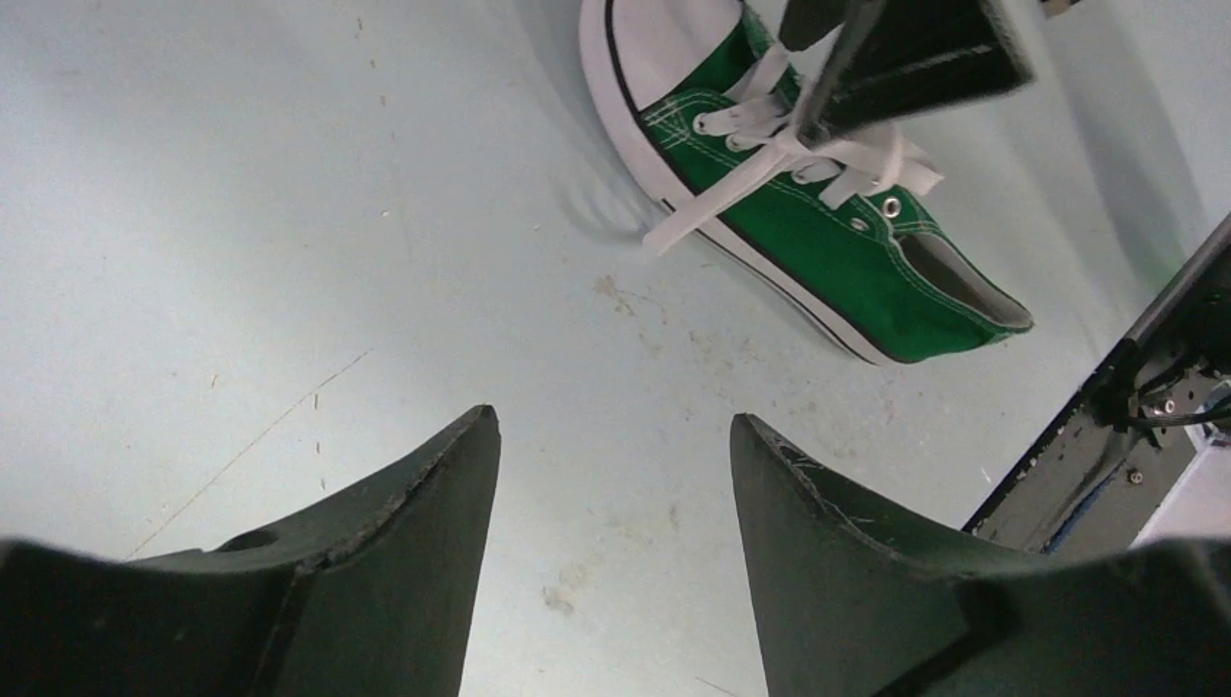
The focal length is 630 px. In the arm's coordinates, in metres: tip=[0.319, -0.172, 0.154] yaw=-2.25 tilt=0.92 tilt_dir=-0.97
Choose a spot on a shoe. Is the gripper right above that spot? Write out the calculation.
Shoe: pixel (813, 214)
Where the gripper would land: (502, 383)
Gap right in the image ~ 0.136 m
Gap up in the image ~ 0.079 m
Image right, in the arm's axes = (cos(yaw), sin(yaw)) = (cos(-2.25), sin(-2.25)) = (-0.628, -0.778)
Image up, in the arm's axes = (-sin(yaw), cos(yaw)) = (0.778, -0.628)
Move = gap right * image right + gap up * image up = 0.136 * (-0.628, -0.778) + 0.079 * (0.778, -0.628) = (-0.024, -0.155) m
New position = tip + move = (0.319, -0.172) + (-0.024, -0.155) = (0.295, -0.327) m
Length of the move = sqrt((-0.024)**2 + (-0.155)**2) = 0.157 m
Lined up (within 0.02 m)? 0.157 >= 0.02, so no
